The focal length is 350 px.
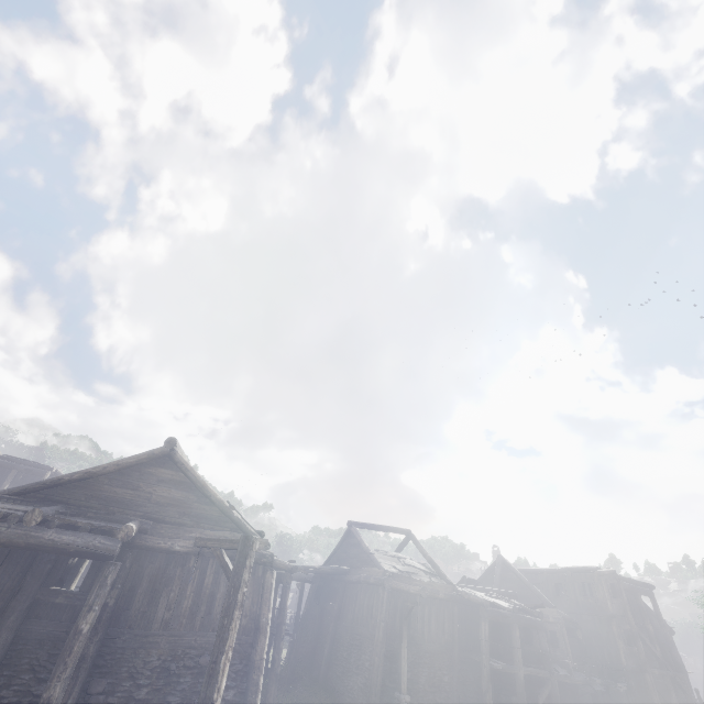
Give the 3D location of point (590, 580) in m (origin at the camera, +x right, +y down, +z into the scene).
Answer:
(18.45, 17.68, 27.27)

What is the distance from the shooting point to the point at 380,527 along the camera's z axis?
2548 centimetres

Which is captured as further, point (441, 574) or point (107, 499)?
point (441, 574)

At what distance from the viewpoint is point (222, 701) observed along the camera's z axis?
10523mm

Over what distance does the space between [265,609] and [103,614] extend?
15.7 feet

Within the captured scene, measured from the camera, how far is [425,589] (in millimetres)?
20422

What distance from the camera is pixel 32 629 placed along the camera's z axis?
9.69m

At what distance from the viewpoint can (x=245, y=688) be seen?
35.7 feet

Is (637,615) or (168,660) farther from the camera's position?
(637,615)

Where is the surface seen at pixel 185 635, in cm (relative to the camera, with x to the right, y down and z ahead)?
(-517, 879, 1092)

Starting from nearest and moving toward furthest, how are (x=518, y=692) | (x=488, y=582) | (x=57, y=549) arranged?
(x=57, y=549) < (x=518, y=692) < (x=488, y=582)

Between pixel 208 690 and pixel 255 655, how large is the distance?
21.1 feet

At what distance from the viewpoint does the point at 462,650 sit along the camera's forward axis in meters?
19.6

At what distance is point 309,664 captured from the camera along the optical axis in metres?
21.7

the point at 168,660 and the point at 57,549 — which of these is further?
the point at 168,660

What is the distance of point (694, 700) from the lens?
25.3 meters

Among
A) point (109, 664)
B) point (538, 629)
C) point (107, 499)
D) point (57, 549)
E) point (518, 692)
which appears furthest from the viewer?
point (538, 629)

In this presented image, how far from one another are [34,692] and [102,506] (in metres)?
4.55

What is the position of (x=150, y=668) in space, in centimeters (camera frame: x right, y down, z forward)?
(-589, 923, 1027)

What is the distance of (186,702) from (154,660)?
58.5 inches

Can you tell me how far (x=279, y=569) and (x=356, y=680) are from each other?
23.4 ft

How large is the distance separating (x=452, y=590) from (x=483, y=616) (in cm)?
230

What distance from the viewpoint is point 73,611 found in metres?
10.2
